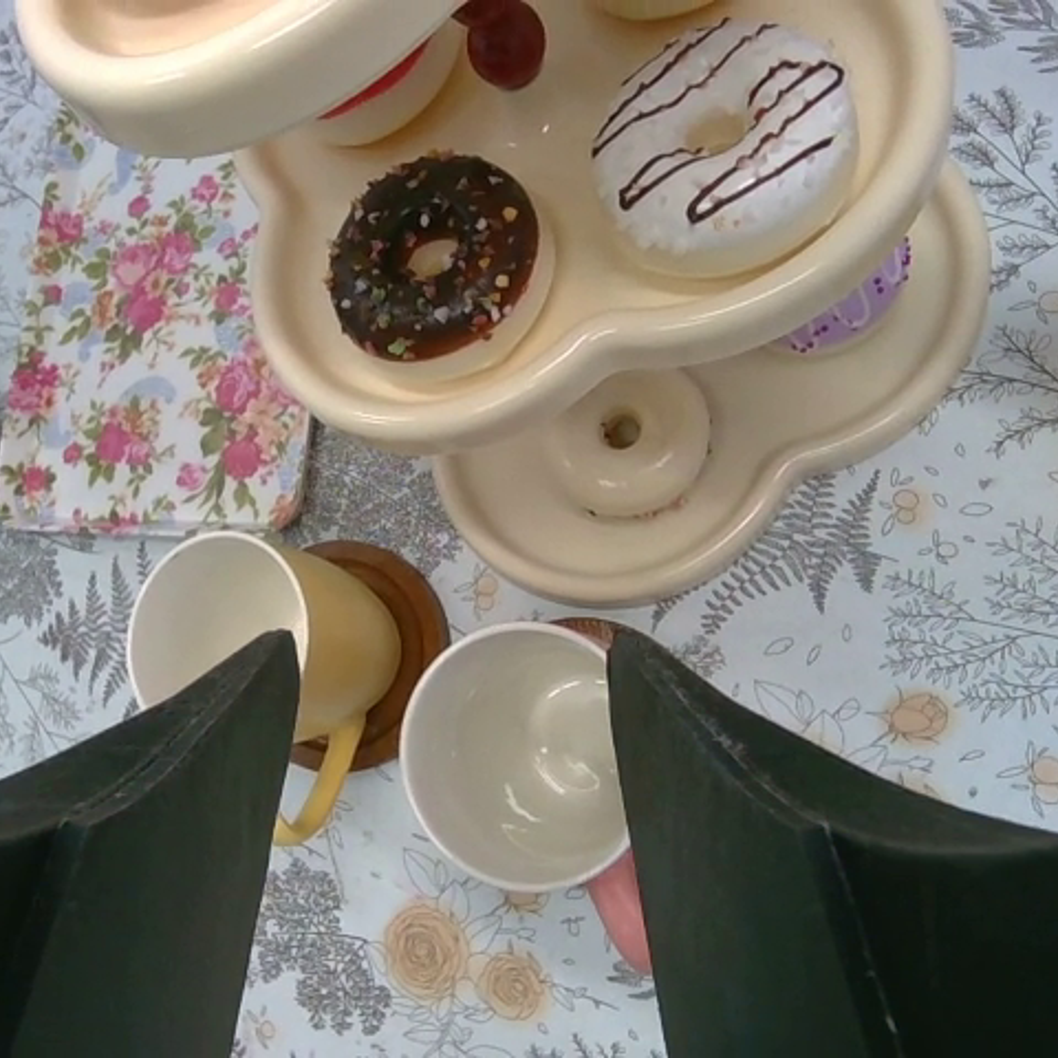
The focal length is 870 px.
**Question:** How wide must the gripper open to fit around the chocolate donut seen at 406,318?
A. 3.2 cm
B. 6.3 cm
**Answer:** B.

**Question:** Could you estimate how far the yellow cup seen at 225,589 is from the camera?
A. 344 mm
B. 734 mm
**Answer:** A.

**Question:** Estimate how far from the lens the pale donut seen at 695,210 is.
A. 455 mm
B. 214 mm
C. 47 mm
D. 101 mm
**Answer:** B.

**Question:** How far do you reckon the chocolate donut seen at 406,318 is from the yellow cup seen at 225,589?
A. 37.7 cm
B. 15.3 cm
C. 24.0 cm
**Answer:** B.

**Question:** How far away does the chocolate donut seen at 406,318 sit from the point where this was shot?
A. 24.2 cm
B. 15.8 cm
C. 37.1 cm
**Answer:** A.

